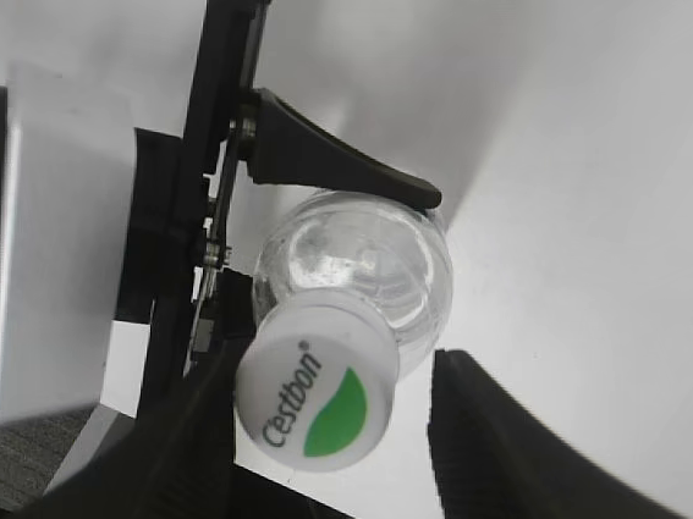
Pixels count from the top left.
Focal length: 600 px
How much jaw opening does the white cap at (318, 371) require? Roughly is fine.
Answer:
3 cm
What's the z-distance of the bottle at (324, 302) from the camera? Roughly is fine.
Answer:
12 cm
